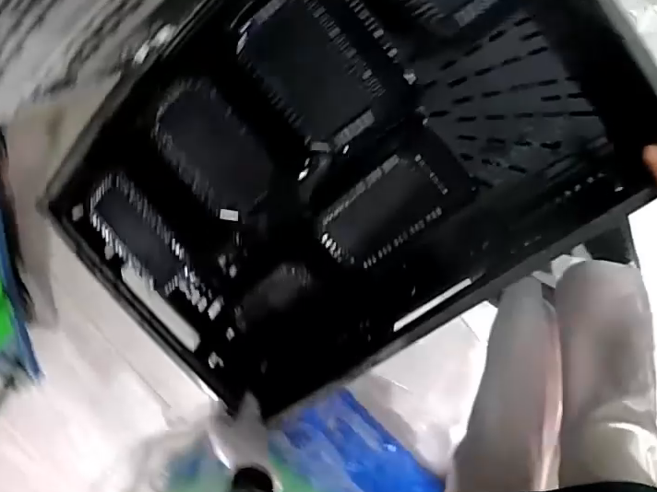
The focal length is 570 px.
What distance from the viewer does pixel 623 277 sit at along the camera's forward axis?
0.799m

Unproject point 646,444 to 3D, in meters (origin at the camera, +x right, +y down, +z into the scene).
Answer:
(0.348, 0.227, 0.541)

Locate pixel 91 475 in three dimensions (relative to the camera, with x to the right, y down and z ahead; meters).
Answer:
(-0.820, 0.701, 1.647)

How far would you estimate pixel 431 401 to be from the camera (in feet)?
3.835

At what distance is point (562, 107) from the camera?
0.547 meters

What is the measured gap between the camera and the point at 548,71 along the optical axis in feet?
1.748

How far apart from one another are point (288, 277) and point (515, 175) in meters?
0.279

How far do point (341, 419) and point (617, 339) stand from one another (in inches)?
23.61

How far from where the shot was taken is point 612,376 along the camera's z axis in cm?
60.7

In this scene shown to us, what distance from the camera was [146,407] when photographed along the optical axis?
4.640 feet

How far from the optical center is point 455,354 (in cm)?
111.4

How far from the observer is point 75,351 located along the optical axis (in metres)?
1.478

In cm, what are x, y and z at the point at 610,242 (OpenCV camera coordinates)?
(45.9, -1.0, 85.5)

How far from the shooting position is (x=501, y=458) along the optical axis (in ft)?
2.078
